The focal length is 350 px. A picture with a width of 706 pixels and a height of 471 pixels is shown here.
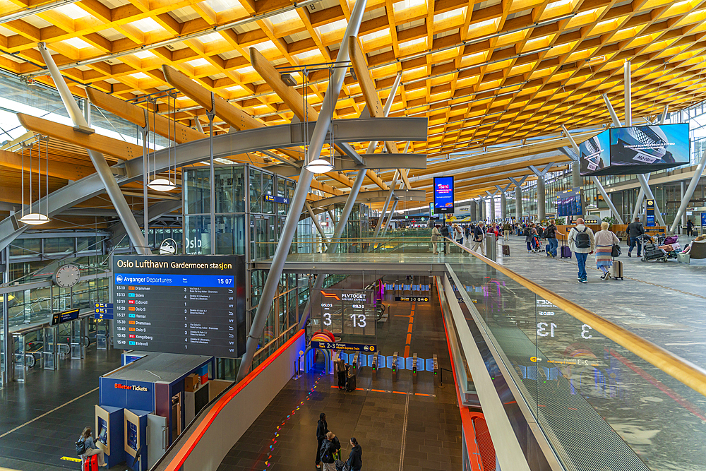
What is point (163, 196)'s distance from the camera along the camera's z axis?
1825 cm

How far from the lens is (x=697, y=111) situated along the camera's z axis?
29.5m

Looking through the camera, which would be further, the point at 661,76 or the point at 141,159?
the point at 661,76

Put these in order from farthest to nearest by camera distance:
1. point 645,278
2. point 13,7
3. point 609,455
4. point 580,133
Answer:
point 580,133 → point 645,278 → point 13,7 → point 609,455

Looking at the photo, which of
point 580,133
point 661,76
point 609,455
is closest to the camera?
point 609,455

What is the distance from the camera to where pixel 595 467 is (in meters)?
1.66

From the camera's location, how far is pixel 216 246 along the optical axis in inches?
523

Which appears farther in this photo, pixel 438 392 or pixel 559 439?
pixel 438 392

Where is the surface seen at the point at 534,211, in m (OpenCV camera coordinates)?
(30.94, -4.09, 59.25)

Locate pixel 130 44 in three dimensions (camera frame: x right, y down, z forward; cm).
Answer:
(-527, -453, 823)

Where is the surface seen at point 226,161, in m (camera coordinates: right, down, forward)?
(-6.99, -4.09, 19.20)

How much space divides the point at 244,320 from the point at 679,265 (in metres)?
13.6

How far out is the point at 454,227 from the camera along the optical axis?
57.0ft

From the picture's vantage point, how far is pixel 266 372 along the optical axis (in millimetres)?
13023

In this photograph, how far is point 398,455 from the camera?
9836 mm

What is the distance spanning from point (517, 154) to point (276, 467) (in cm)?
2909

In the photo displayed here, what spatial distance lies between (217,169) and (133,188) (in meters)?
5.63

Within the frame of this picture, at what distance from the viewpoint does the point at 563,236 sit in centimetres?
1862

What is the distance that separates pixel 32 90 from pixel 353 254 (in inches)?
452

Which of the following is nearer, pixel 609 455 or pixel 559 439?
pixel 609 455

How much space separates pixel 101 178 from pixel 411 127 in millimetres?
9616

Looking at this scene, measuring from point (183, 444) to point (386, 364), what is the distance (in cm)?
921

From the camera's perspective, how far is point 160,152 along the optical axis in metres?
11.7
